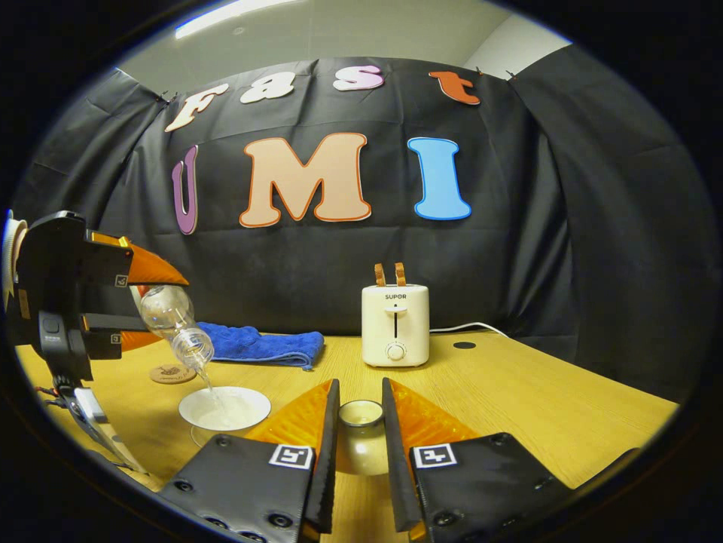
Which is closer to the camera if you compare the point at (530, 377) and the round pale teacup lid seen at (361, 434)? The round pale teacup lid seen at (361, 434) sits closer.
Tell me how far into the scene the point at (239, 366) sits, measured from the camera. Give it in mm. It's about 407 millimetres away.
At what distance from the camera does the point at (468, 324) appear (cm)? Depth: 65.7 centimetres.
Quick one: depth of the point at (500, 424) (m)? It's about 0.192 metres away.
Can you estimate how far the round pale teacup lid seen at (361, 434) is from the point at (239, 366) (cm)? Somewhere around 41.5 centimetres.
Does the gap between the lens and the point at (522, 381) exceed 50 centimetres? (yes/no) no
